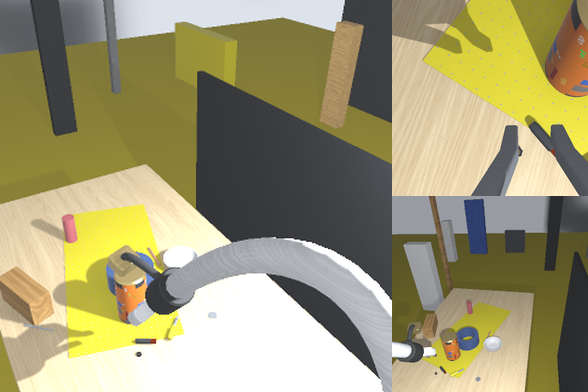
Question: Length of the straight line joining the nut at x=520, y=151 and the plug at x=542, y=137? (Unit: cm) Roughly is fine. Just the number.
Answer: 3

Question: For the log: distance between the spot at x=457, y=157 and the spot at x=572, y=42? (Unit: cm) Roughly is fine. Just the number.
Answer: 16

Question: what is distance of the spot at x=445, y=89 to the camera
(Unit: cm) Roughly is fine. Just the number.
Answer: 26

Question: how far between the spot at x=445, y=89 and the spot at x=517, y=20
(Unit: cm) Roughly is fine. Just the number.
Answer: 11

